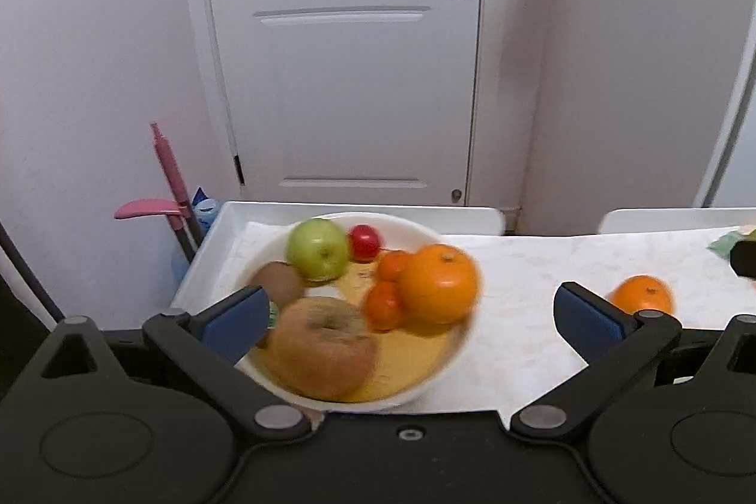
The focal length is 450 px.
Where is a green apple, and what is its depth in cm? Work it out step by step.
Position in the image: (319, 248)
Edges: (318, 218), (318, 282)
Apparent span = 282 - 218 = 64 px
Physical span ≈ 5.2 cm
Distance = focal length × physical span / apparent span = 450 × 5.2 / 64 = 36.6 cm
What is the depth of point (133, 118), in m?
0.891
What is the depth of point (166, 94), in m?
1.031
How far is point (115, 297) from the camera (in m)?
0.809
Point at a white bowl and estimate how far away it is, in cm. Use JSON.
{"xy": [402, 235], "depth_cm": 40.2}
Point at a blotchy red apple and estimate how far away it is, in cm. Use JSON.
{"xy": [322, 348], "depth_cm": 25.2}
